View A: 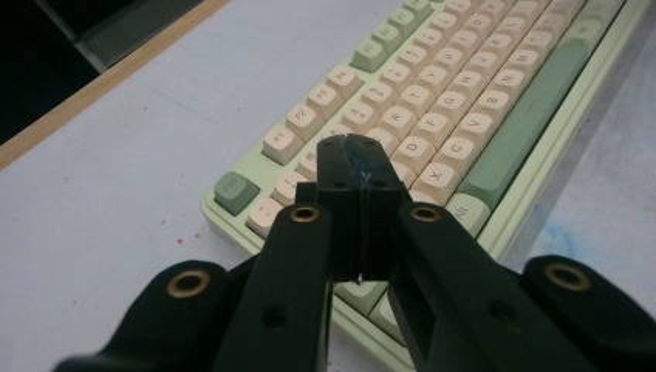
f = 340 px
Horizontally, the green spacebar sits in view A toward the right.
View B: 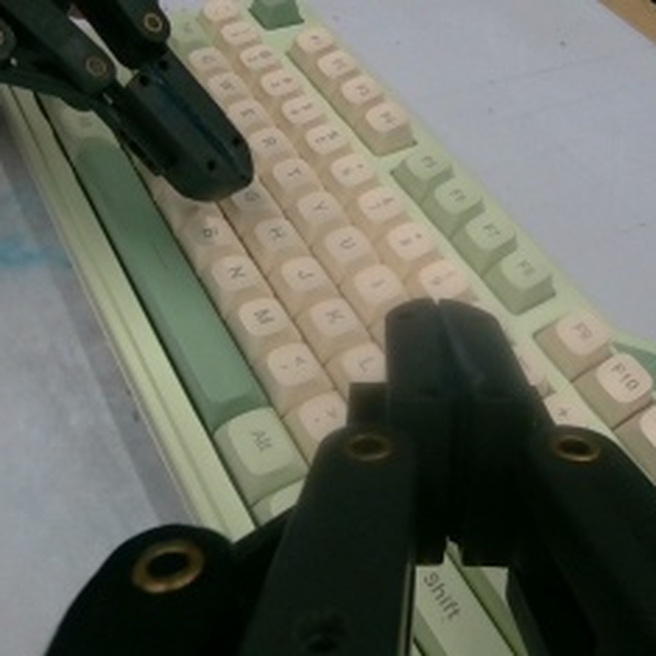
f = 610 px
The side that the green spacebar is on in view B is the left.
